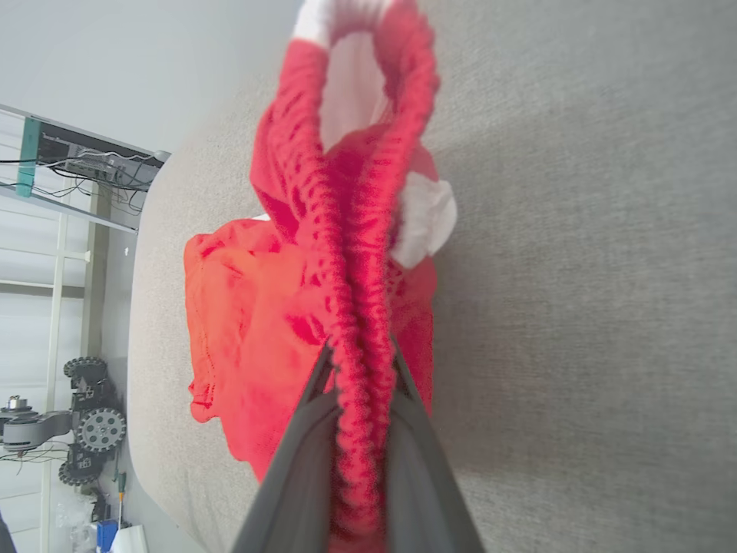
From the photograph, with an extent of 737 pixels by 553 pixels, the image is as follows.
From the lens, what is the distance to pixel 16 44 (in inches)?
22.19

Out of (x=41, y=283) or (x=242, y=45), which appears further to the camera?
(x=41, y=283)

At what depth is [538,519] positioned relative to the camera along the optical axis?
126 mm

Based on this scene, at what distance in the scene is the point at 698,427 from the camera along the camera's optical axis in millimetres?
101

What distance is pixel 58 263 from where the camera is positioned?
1.809 metres

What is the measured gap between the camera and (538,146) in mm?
143

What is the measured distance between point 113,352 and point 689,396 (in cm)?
212.7

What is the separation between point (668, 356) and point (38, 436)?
193.0 centimetres

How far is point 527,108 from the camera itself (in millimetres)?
149

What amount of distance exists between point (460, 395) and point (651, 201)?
92 millimetres

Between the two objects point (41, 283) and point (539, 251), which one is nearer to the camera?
point (539, 251)

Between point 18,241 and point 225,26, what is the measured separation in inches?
73.55

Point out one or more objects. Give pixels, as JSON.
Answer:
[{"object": "red waistband", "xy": [361, 323]}]

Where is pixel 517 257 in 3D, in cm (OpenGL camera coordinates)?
(5.5, 0.7, -14.1)

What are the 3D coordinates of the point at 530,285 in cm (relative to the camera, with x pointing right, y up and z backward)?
(5.8, -0.3, -13.7)

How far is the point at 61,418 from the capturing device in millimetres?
1445

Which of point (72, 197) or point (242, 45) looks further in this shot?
point (72, 197)

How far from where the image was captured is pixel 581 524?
0.117 m
